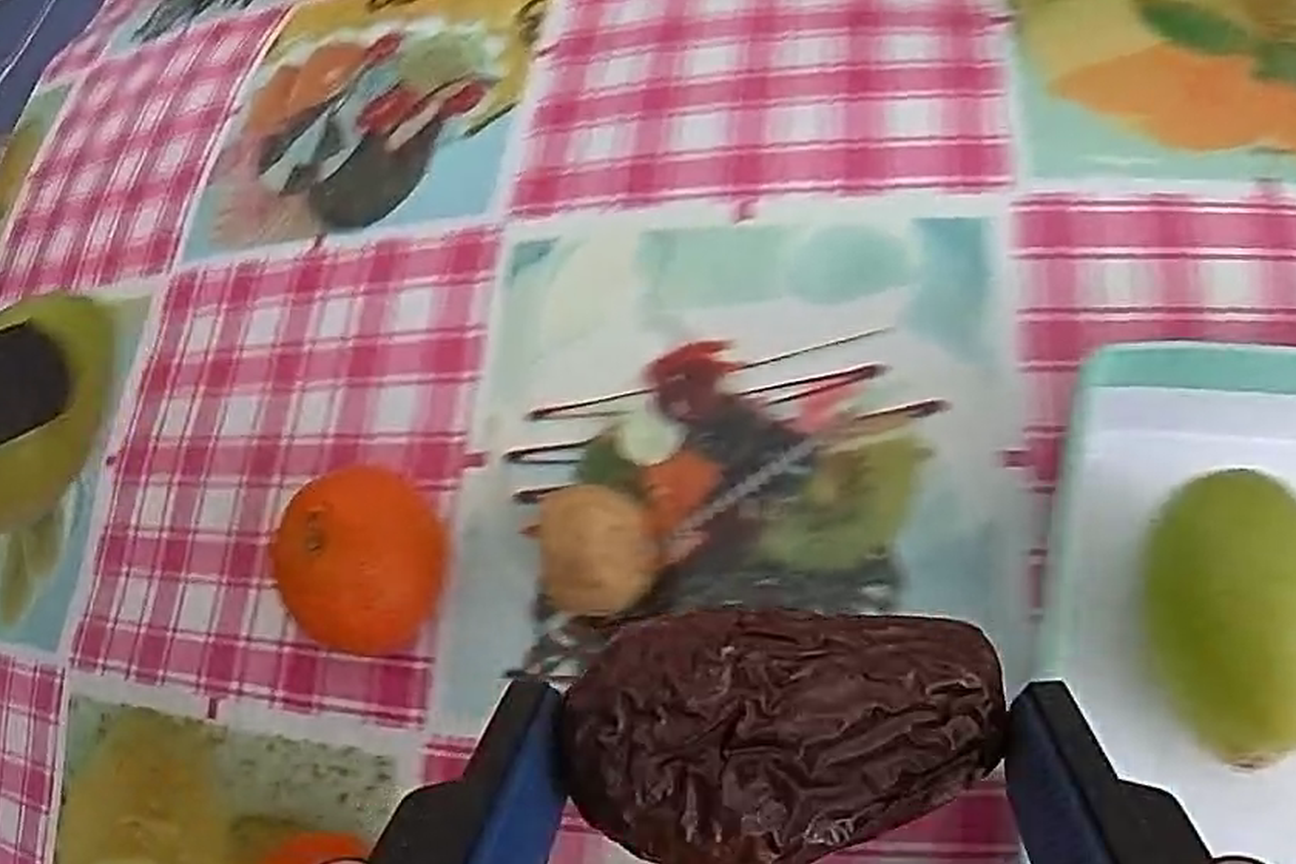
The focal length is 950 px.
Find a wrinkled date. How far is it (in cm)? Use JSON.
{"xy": [736, 745], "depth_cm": 10.0}
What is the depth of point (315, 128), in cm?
25.2
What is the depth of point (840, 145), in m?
0.213
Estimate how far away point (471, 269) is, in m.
0.221
